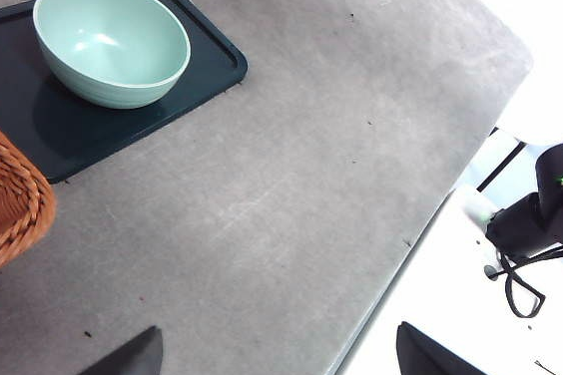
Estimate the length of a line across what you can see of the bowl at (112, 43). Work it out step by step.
Actual size ≈ 11.7 cm
Edges: (41, 48), (190, 48)
Apparent size = 190 - 41 = 149 px
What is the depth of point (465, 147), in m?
0.613
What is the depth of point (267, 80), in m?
0.509
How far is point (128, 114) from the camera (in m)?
0.406
